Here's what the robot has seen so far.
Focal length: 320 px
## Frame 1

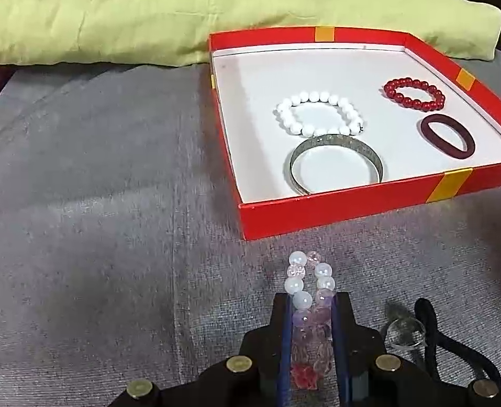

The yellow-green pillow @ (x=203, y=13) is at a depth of 32.1 centimetres.
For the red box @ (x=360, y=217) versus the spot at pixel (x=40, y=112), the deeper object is the spot at pixel (x=40, y=112).
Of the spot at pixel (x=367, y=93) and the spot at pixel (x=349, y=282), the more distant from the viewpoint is the spot at pixel (x=367, y=93).
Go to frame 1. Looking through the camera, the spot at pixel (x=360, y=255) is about 16.6 centimetres away.
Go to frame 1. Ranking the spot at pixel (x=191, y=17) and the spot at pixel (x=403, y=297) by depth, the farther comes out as the spot at pixel (x=191, y=17).
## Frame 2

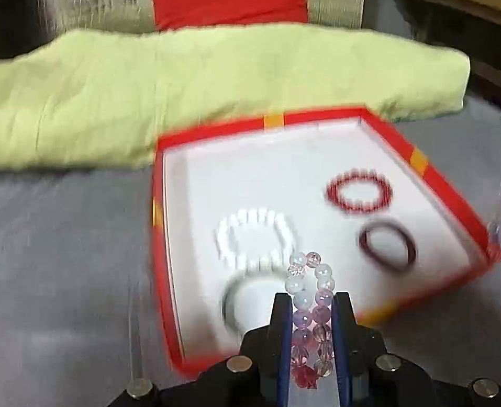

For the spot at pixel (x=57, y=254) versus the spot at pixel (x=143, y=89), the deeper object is the spot at pixel (x=143, y=89).
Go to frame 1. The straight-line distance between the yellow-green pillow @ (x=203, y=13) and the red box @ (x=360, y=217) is 29.3 centimetres.
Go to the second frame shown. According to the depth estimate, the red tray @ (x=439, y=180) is 27.5 centimetres from the camera.
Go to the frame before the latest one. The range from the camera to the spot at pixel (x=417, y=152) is 21.7 centimetres.
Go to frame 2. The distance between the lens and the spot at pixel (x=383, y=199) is 28.6 centimetres.
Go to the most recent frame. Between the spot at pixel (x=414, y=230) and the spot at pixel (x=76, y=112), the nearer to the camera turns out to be the spot at pixel (x=414, y=230).
